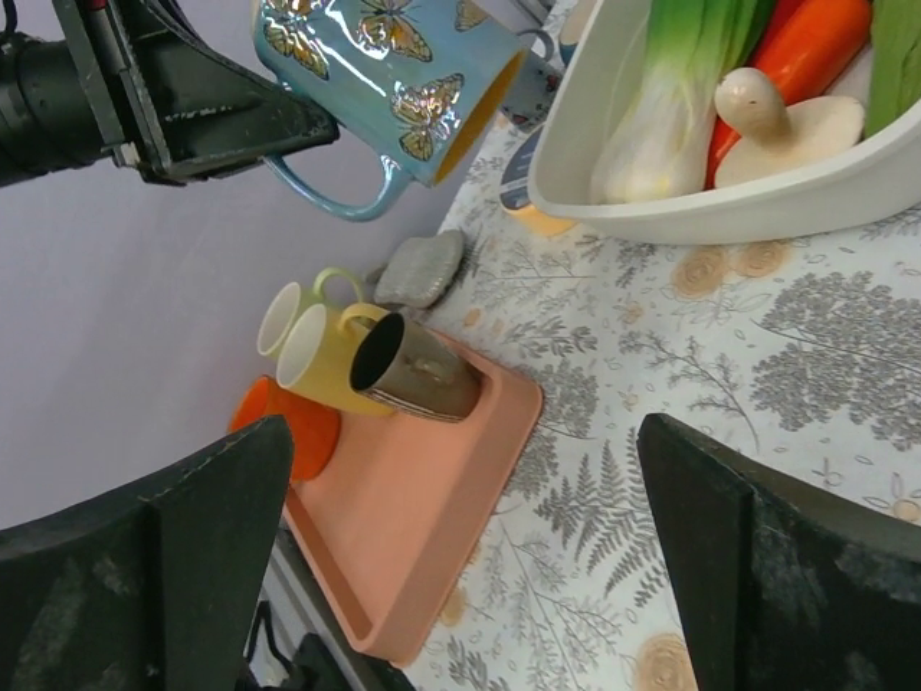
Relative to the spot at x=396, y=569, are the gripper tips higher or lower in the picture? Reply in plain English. In the picture, the gripper tips appear higher than the spot at x=396, y=569.
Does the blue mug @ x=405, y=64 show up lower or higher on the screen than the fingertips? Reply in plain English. The blue mug @ x=405, y=64 is higher in the picture.
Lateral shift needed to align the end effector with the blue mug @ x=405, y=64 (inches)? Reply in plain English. Centering the tool tip on the blue mug @ x=405, y=64 calls for a sideways translation of 1in left.
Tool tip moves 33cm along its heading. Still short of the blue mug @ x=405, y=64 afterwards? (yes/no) No.
